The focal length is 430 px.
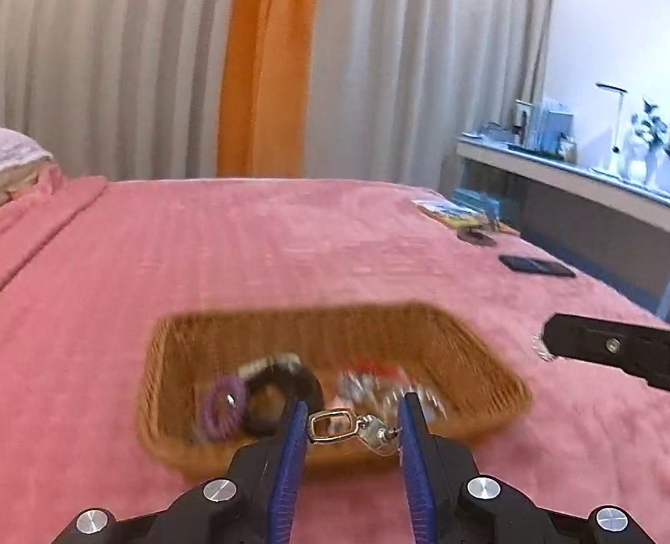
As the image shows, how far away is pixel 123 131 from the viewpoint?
1.765m

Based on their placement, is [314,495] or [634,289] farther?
[634,289]

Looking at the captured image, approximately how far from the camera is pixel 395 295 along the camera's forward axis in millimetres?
603

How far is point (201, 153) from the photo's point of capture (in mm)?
1910

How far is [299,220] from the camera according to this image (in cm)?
94.5

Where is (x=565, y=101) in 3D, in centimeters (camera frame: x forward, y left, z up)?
(202.3, -128.7, 99.5)

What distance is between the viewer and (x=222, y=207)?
1.031 m

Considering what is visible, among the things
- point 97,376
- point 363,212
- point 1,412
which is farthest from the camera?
point 363,212

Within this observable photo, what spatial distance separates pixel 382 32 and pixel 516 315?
6.183 ft

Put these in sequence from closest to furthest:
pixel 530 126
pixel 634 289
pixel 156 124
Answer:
pixel 634 289 < pixel 156 124 < pixel 530 126

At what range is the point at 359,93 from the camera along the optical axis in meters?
2.036

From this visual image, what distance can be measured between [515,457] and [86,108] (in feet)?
6.971

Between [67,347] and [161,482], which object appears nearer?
[161,482]

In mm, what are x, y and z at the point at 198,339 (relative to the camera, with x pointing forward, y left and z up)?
(378, 127, -61)

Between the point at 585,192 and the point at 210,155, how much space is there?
163.7 centimetres

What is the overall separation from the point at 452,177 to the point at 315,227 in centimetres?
163.6

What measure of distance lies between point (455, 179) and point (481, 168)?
0.177m

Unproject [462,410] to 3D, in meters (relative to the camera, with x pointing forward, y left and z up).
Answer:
(0.357, -0.114, -0.123)

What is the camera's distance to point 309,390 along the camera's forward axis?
311 mm

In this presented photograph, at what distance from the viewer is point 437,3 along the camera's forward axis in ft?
6.345

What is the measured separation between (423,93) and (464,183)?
0.573 metres

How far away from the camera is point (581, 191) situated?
4.580ft

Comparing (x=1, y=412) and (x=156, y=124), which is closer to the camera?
(x=1, y=412)
